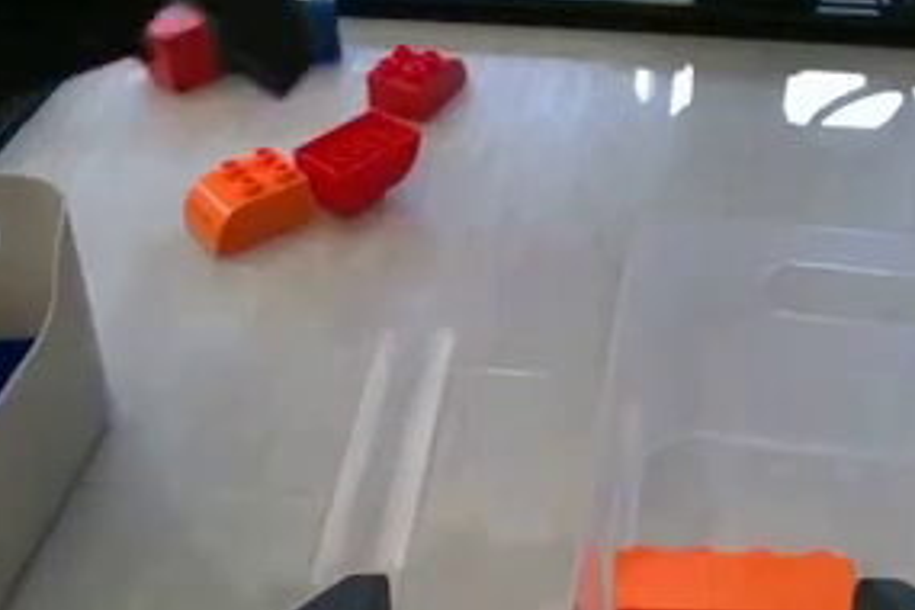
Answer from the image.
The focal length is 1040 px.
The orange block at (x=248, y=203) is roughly 3.7 cm across.
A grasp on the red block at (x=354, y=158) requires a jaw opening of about 5.1 cm.
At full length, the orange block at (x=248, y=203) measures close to 5.3 cm.
